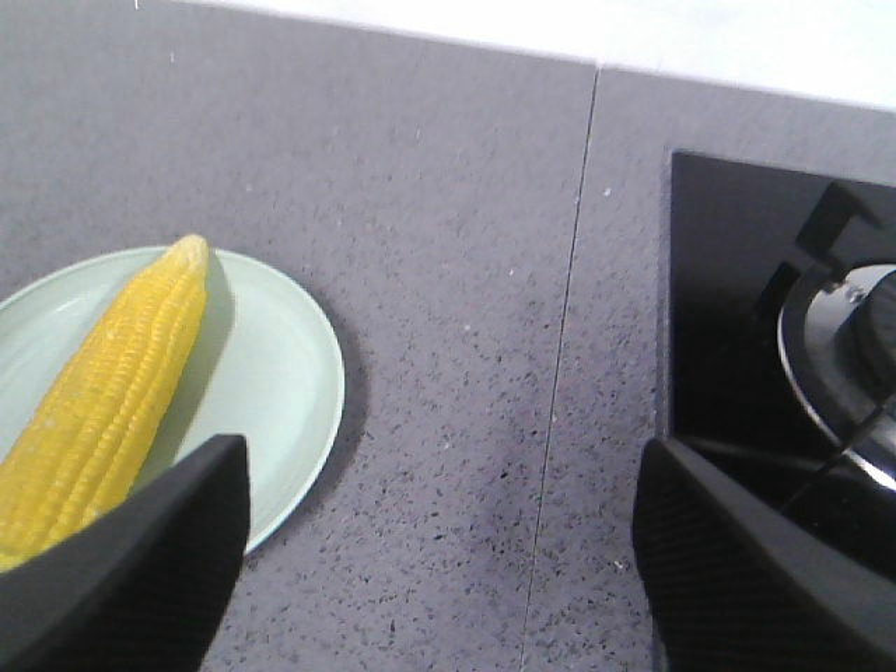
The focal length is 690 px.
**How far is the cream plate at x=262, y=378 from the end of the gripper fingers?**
10.1 in

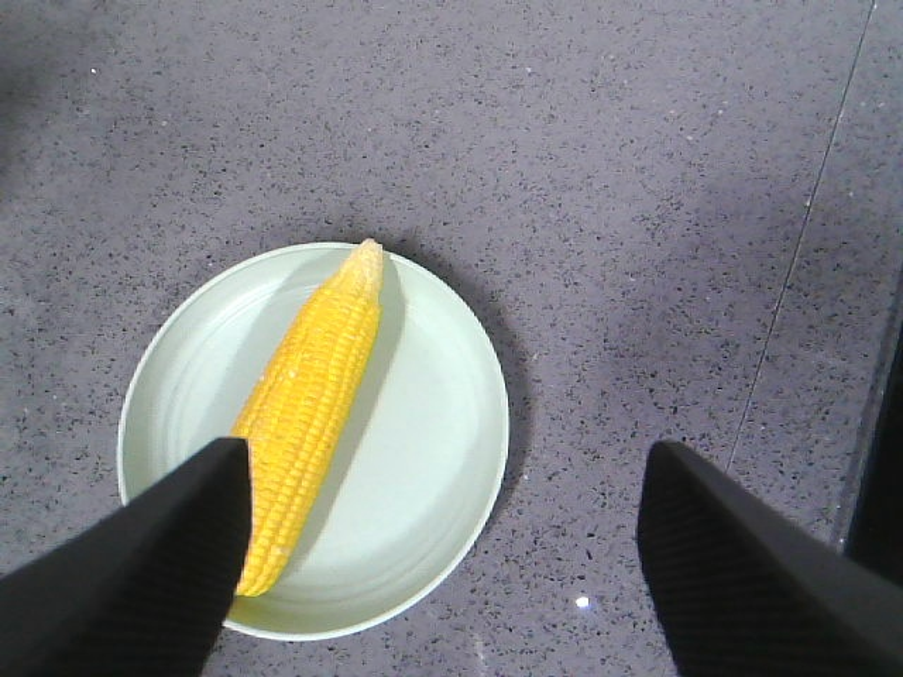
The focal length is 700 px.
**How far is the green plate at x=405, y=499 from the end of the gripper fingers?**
9.2 in

